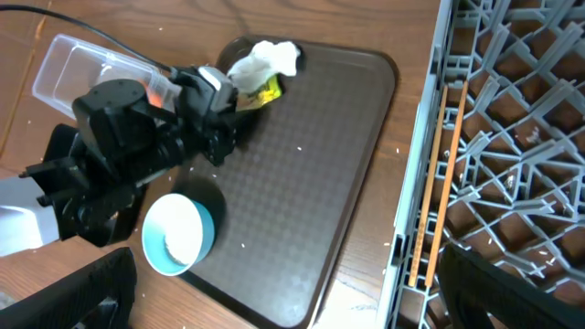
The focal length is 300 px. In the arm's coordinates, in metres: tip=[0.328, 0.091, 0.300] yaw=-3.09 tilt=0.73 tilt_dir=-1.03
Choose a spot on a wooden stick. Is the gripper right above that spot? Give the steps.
Wooden stick: pixel (443, 204)
Where the gripper would land: (386, 237)
Offset right in the image ~ 0.067 m
Offset up in the image ~ 0.039 m
Image right, in the arm's axes = (cos(yaw), sin(yaw)) = (cos(-3.09), sin(-3.09)) = (-0.999, -0.052)
Image up, in the arm's axes = (-sin(yaw), cos(yaw)) = (0.052, -0.999)
Move = offset right * image right + offset up * image up = 0.067 * (-0.999, -0.052) + 0.039 * (0.052, -0.999) = (-0.065, -0.042) m
New position = tip + move = (0.328, 0.091) + (-0.065, -0.042) = (0.263, 0.049) m
Distance to move = sqrt((-0.065)**2 + (-0.042)**2) = 0.077 m
Lined up (within 0.02 m)? 0.077 >= 0.02, so no
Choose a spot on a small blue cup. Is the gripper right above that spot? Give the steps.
Small blue cup: pixel (175, 210)
Where the gripper would land: (386, 237)
Offset right in the image ~ -0.317 m
Offset up in the image ~ 0.036 m
Image right, in the arm's axes = (cos(yaw), sin(yaw)) = (cos(-3.09), sin(-3.09)) = (-0.999, -0.052)
Image up, in the arm's axes = (-sin(yaw), cos(yaw)) = (0.052, -0.999)
Move = offset right * image right + offset up * image up = -0.317 * (-0.999, -0.052) + 0.036 * (0.052, -0.999) = (0.319, -0.019) m
New position = tip + move = (0.328, 0.091) + (0.319, -0.019) = (0.647, 0.072) m
Distance to move = sqrt(0.319**2 + (-0.019)**2) = 0.320 m
Lined up (within 0.02 m)? 0.320 >= 0.02, so no
